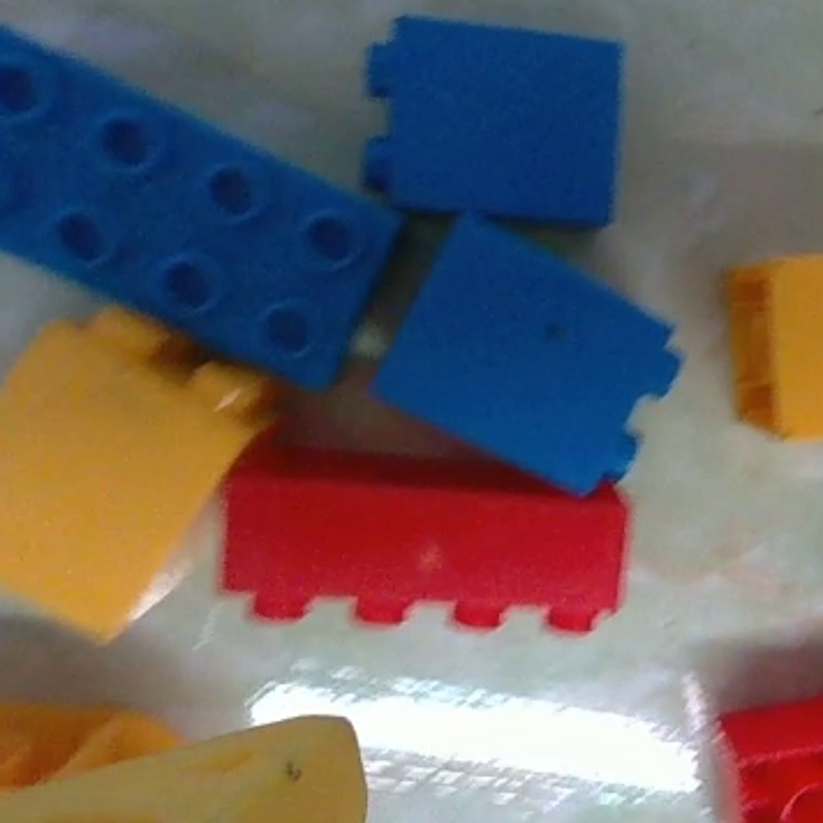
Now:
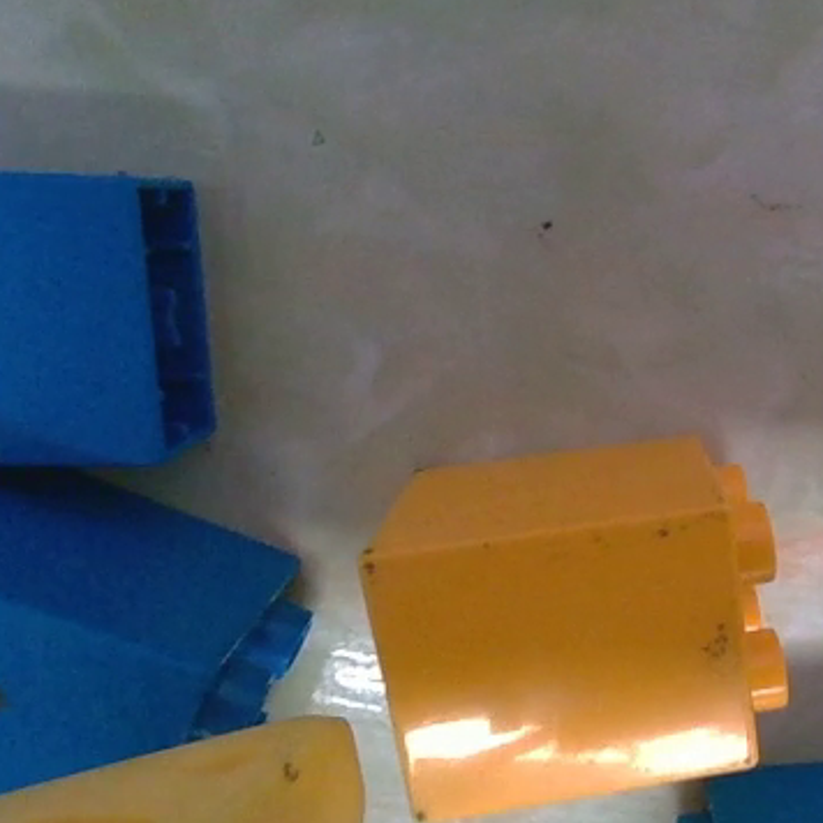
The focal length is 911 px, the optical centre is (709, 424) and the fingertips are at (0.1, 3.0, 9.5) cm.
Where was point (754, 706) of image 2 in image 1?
out of view
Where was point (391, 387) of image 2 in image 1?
[715, 207]
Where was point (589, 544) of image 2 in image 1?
out of view
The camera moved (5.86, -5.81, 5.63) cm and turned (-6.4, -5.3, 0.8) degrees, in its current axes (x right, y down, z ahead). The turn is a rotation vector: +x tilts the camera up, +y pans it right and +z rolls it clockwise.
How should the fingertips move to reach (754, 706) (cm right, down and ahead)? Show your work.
In image 1: out of view, so can't triangulate
Depth: about 10.4 cm
Right of the camera = (x - centre x) * depth / focal length = (754 - 709) * 10.4 / 911 = 0.5 cm
Down from the camera = (y - centre y) * depth / focal length = (706 - 424) * 10.4 / 911 = 3.2 cm
Offset = (right, down, depth) - fingertips = (0.5, 3.2, 10.4) - (0.1, 3.0, 9.5) = (0.4, 0.2, 0.9) cm
Between the fingers? maybe
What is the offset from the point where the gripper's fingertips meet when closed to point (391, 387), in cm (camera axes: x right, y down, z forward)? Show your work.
In image 1: (715, 207)
Lens distortion: small
Corrected for the turn = (715, 207) rotated by (6.4, 5.3, -0.8) degrees = (797, 94)
Shift in x = 797 - 391 = 406 px
Pixels from centre = 797 - 709 = 88 px
Depth = (focal length * move right - pixels from centre * move ahead) / shift = (911 * 5.86 - 88 * 5.63) / 406 = (5338.46 - 495.44) / 406 = 4843.02 / 406 = 11.9 cm
Right of the camera = (x - centre x) * depth / focal length = (391 - 709) * 11.9 / 911 = -4.2 cm
Down from the camera = (y - centre y) * depth / focal length = (387 - 424) * 11.9 / 911 = -0.5 cm
Offset = (right, down, depth) - fingertips = (-4.2, -0.5, 11.9) - (0.1, 3.0, 9.5) = (-4.3, -3.5, 2.4) cm
Between the fingers? no
